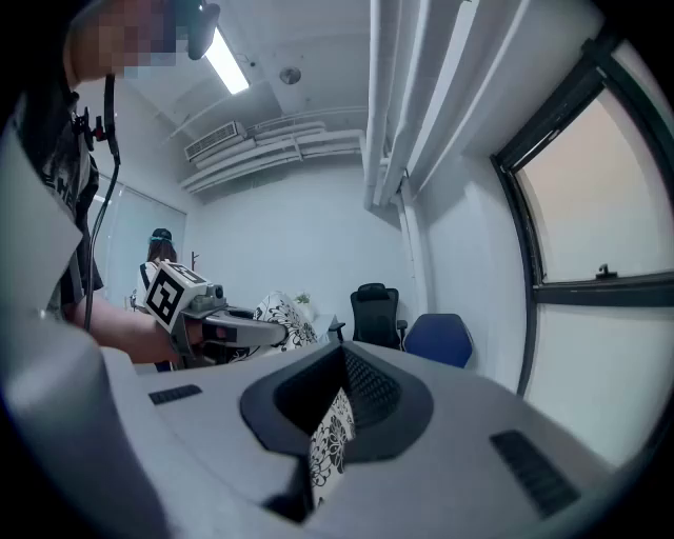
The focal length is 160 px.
In this photo, of the blue chair near (441, 340) and the surface at (239, 194), the more distant one is the surface at (239, 194).
Looking at the surface at (407, 201) and the surface at (398, 235), the one further back is the surface at (398, 235).
The surface at (332, 290) has a depth from the camera of 1.90 metres.
